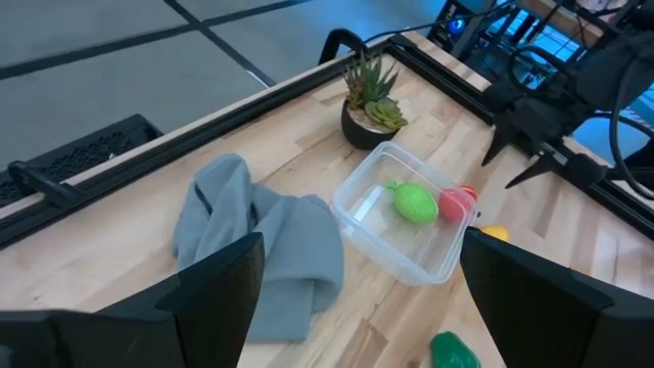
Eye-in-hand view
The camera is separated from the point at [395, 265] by 40.6 centimeters.
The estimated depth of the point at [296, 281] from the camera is 35.6 centimeters.
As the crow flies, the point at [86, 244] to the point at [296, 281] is 22.9 centimeters.
